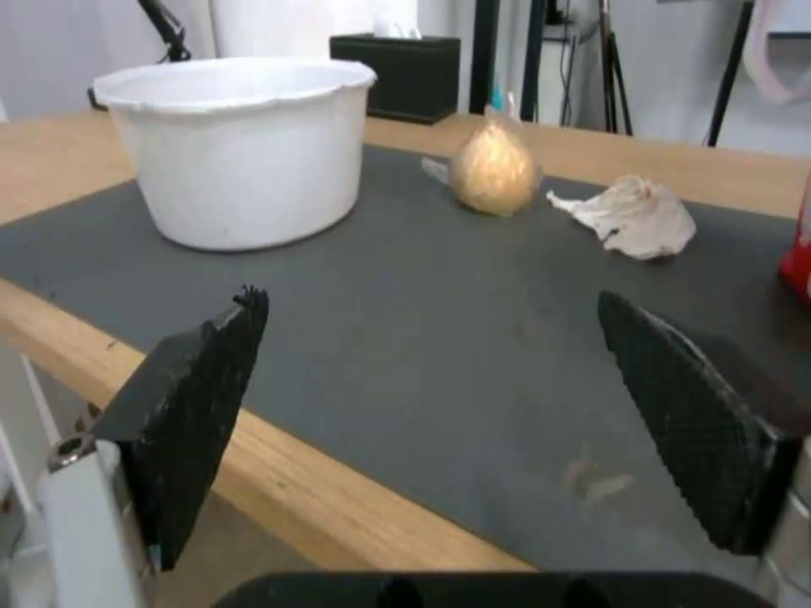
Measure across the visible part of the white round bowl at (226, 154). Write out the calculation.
Real span ≈ 18.1 cm
Opposite edges: (132, 161), (361, 145)
Apparent span = √((361 - 132)² + (161 - 145)²) = 230 px
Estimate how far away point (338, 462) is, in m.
0.195
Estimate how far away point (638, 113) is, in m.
2.566
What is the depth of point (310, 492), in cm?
18.4
